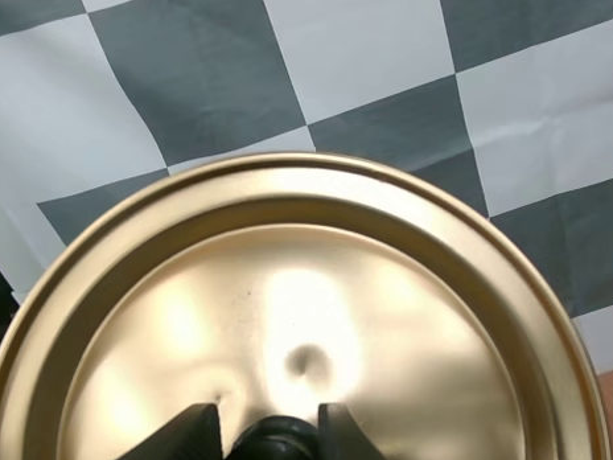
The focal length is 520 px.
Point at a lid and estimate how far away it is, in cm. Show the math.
Pixel: (258, 287)
Opposite edges: (15, 320), (598, 400)
Apparent size = √((598 − 15)² + (400 − 320)²) = 588 px
Physical size ≈ 16.5 cm
Depth = focal length × physical size ÷ apparent size = 520 × 16.5 ÷ 588 = 14.6 cm
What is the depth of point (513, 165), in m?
0.546
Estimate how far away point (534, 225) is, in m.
0.572
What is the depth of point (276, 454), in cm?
11.5
